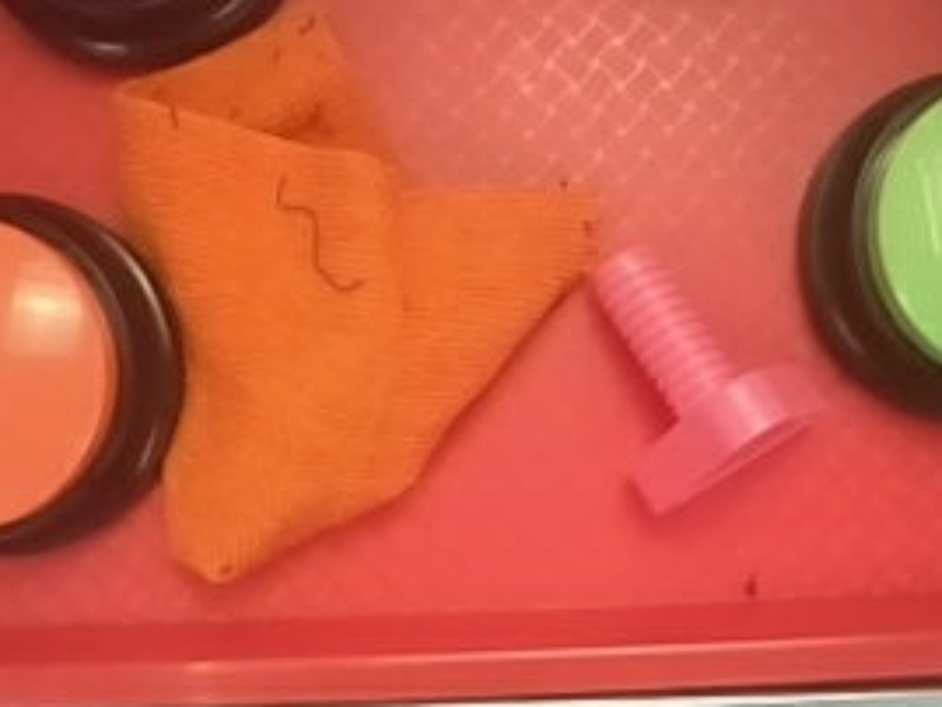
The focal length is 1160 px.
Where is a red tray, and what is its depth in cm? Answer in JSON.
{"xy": [502, 610], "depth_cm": 28.5}
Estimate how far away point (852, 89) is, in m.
0.288
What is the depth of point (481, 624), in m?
0.284
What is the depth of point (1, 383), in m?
0.251
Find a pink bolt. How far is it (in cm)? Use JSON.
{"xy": [695, 376], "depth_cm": 26.4}
